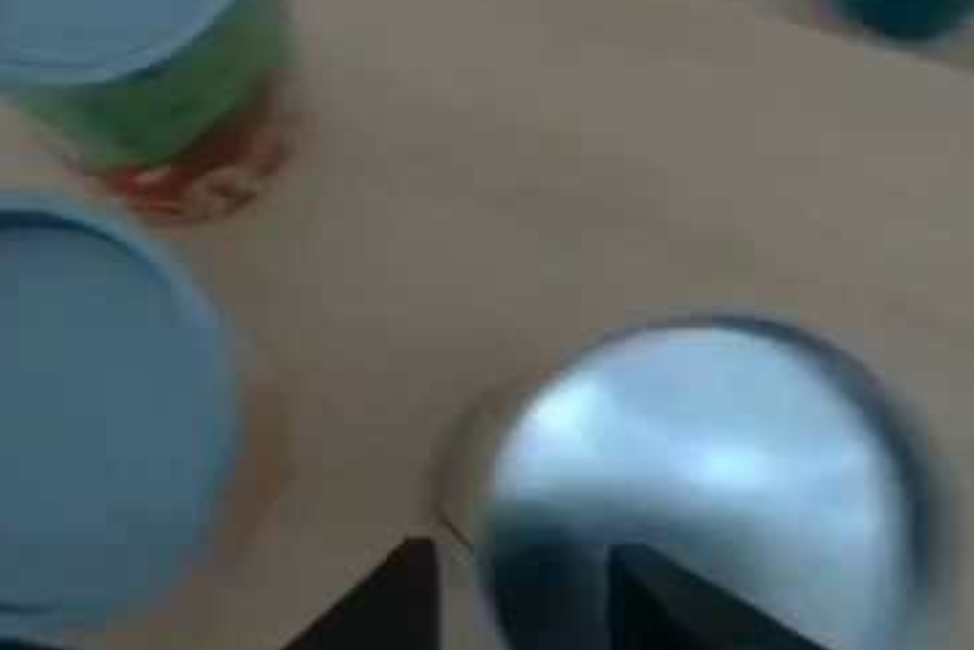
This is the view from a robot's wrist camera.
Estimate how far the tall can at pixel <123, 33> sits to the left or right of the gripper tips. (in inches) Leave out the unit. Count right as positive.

-2.4

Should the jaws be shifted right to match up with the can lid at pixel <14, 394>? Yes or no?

no

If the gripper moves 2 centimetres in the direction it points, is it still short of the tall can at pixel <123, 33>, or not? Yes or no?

yes

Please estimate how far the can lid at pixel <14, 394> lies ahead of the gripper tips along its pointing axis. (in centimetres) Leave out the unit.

2.7

